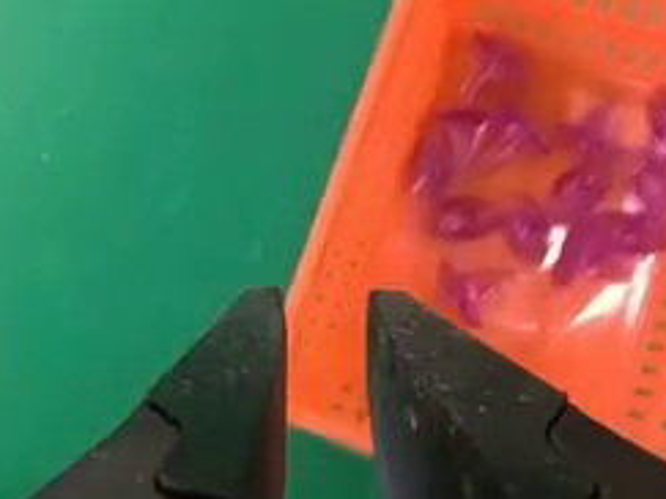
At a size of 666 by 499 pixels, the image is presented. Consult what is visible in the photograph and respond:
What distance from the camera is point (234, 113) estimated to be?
0.312 meters

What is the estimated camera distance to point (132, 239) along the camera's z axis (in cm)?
31.1

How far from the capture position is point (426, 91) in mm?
297

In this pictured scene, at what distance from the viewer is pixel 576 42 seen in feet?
0.948

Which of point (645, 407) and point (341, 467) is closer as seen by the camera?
point (645, 407)

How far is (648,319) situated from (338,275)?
0.097 metres

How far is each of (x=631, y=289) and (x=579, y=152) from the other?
0.046 metres

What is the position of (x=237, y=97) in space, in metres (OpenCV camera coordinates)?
(-0.035, -0.055, 0.313)

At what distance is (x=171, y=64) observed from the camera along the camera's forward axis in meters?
0.316

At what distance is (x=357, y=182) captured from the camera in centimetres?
25.8

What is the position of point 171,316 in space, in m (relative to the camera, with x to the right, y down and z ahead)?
(-0.057, 0.023, 0.308)

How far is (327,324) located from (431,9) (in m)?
0.102

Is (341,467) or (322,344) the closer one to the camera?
(322,344)

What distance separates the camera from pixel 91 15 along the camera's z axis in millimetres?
321

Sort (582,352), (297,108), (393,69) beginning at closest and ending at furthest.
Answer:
1. (393,69)
2. (582,352)
3. (297,108)

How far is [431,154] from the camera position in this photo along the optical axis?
0.297m

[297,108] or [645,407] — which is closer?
[645,407]

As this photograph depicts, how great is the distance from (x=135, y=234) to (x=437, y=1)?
0.428ft

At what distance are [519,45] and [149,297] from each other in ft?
0.501

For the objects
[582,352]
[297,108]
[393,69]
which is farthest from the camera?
[297,108]

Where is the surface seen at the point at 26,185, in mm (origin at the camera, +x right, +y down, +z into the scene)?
(-113, -24, 317)

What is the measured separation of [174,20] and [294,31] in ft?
0.149

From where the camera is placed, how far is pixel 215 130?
12.29 inches
